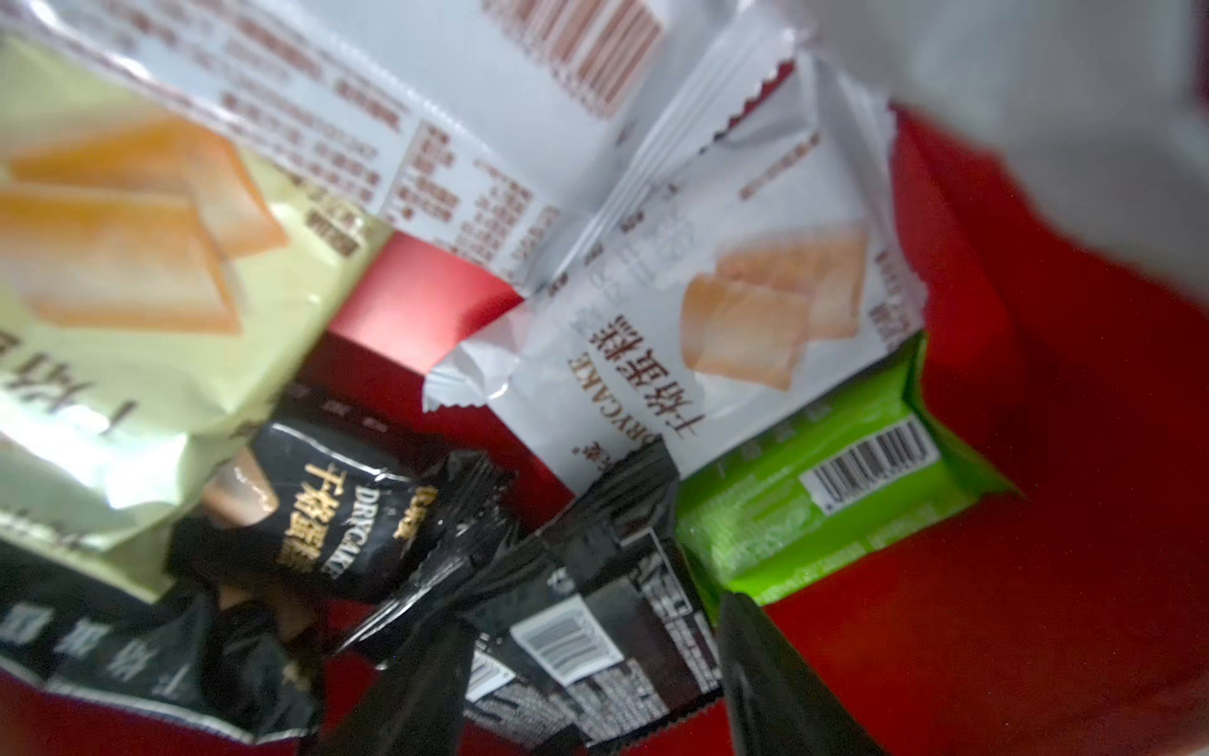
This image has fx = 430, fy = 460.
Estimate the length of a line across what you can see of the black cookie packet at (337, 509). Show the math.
Actual size ≈ 4.1 cm
Edges: (306, 588), (375, 417)
Apparent size = √((375 − 306)² + (588 − 417)²) = 184 px
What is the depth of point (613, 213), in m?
0.064
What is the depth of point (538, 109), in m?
0.056
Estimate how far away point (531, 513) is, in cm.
10.8
